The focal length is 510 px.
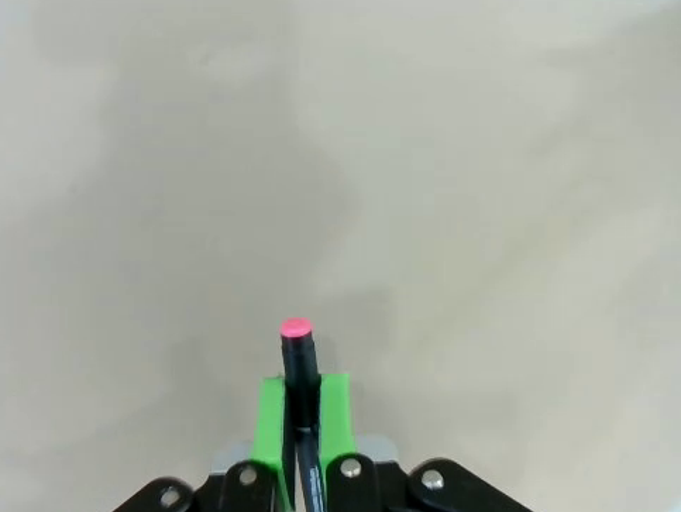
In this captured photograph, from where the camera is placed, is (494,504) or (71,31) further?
(71,31)

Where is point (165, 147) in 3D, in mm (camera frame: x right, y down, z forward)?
(-54, -34, 152)

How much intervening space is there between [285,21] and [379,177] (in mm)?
61

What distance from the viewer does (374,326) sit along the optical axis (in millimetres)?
191

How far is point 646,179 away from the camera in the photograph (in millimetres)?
209

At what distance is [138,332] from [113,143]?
65 millimetres

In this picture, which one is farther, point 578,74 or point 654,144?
point 654,144

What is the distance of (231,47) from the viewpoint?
5.82 inches

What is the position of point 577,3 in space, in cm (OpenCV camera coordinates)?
(9.6, -10.1, 17.3)

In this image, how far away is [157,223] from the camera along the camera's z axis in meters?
0.158

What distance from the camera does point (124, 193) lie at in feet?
0.501

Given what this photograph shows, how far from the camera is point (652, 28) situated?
18.6cm

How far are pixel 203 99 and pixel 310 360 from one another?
86 millimetres

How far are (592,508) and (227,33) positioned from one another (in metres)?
0.335

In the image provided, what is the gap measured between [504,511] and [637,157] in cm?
18.0

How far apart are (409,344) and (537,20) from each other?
136 mm

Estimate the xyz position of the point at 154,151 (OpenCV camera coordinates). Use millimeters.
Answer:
(-58, -33, 151)

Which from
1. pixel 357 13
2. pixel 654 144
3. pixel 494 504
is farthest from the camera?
pixel 654 144

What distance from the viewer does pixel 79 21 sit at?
0.132 m

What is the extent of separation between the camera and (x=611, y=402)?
0.248m

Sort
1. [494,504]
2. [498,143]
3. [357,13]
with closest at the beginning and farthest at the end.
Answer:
[494,504], [357,13], [498,143]

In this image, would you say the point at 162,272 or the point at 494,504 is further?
the point at 162,272

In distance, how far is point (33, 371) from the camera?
16.0 centimetres
